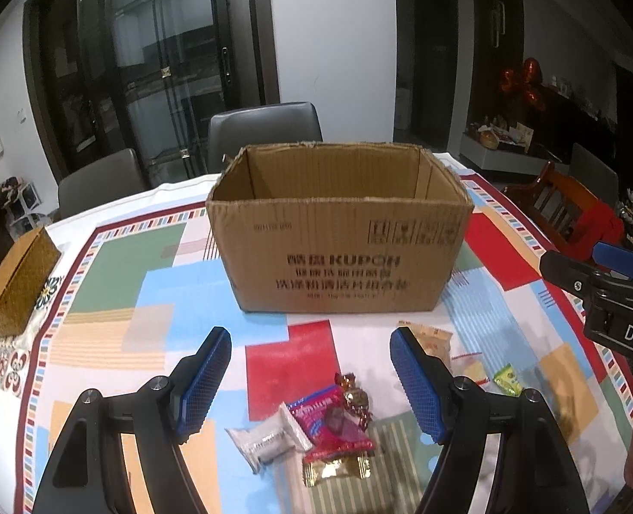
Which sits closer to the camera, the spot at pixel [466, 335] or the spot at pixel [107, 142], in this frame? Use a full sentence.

Of the spot at pixel [466, 335] and the spot at pixel [107, 142], the one in front from the camera's view is the spot at pixel [466, 335].

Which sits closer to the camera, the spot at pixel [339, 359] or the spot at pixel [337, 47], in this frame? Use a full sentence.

Of the spot at pixel [339, 359] and the spot at pixel [337, 47], the one in front from the camera's view is the spot at pixel [339, 359].

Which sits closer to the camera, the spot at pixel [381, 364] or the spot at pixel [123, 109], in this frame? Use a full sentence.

Of the spot at pixel [381, 364] and the spot at pixel [123, 109], the one in front from the camera's view is the spot at pixel [381, 364].

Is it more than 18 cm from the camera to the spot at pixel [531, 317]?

yes

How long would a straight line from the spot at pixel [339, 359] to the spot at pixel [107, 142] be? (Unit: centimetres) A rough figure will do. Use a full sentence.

The 3D distance between the spot at pixel [339, 359] and the spot at pixel [107, 142] comes to 182 cm.

